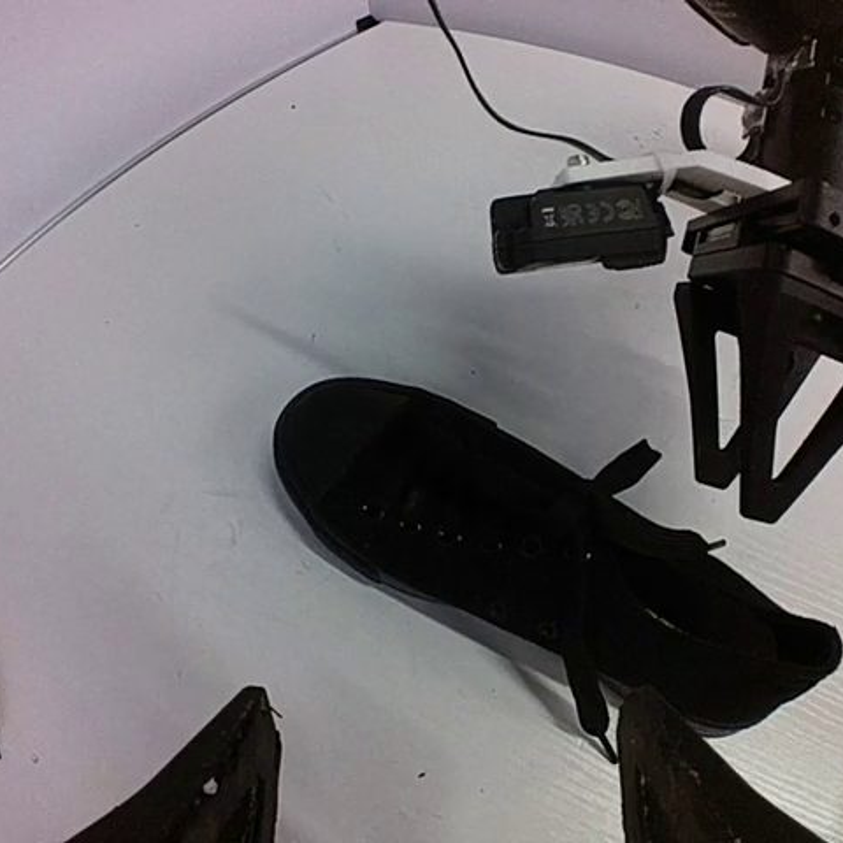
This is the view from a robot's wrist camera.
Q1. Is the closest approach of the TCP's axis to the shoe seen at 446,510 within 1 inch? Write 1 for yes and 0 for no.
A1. 0

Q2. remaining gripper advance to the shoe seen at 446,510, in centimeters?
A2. 12.7 centimeters.

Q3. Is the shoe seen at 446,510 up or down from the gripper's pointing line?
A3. Down.

